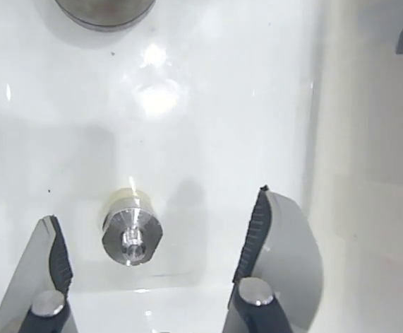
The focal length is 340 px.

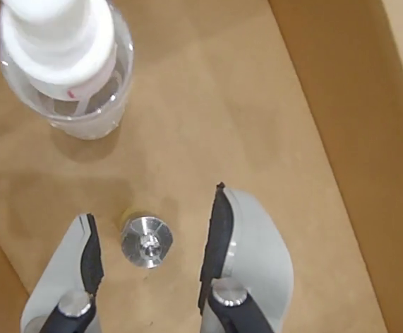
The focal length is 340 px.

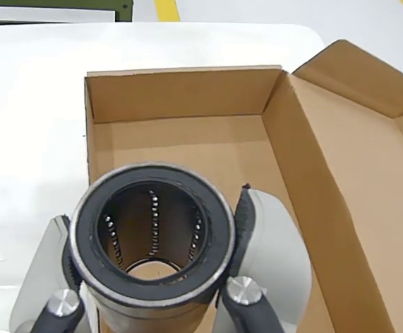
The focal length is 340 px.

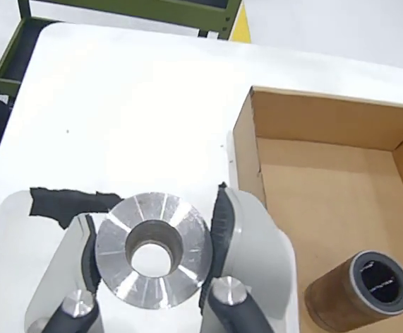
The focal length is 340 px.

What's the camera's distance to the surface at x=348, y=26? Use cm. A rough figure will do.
187
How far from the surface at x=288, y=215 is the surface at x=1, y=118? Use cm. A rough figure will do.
52
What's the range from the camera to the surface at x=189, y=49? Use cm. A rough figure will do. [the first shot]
17
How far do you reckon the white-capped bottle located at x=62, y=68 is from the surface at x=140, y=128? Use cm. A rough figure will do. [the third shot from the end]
12
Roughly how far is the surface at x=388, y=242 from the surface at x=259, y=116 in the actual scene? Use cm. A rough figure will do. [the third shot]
20
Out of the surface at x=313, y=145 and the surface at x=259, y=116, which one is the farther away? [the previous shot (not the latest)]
surface at x=259, y=116
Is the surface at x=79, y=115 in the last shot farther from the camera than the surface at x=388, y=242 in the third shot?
yes
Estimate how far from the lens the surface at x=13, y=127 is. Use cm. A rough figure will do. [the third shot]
37
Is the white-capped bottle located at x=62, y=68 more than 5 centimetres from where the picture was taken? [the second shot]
yes
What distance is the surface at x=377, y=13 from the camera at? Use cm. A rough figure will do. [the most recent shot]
203
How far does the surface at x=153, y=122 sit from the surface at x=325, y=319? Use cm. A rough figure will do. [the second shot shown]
17
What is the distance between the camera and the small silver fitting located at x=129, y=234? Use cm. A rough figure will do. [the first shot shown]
13
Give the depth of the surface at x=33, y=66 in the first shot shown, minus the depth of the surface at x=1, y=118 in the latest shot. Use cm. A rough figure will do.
-43
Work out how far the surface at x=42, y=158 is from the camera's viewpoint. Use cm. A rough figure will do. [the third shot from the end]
18
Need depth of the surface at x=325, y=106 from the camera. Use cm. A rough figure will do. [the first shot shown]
19
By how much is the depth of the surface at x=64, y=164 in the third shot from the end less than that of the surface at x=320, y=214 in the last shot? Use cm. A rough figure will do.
18
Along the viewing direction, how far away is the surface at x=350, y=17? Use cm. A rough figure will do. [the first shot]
17
